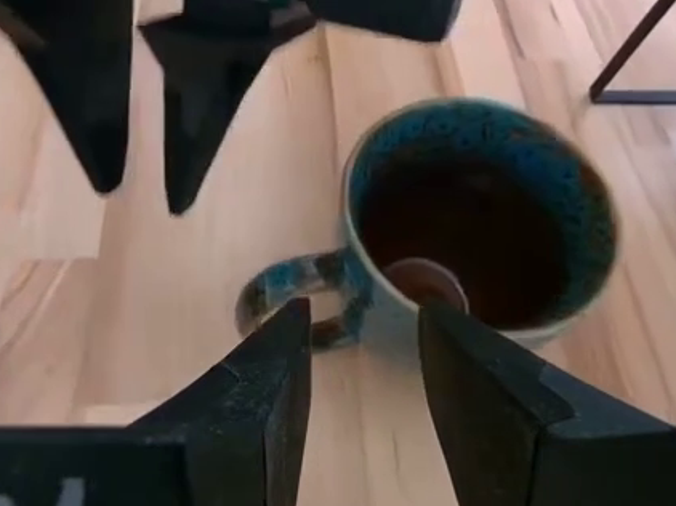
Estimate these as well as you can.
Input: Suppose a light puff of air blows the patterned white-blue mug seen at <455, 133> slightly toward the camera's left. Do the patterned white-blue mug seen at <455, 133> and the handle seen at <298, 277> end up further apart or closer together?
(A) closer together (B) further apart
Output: A
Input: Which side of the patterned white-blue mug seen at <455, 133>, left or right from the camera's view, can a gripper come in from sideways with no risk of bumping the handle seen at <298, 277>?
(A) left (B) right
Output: B
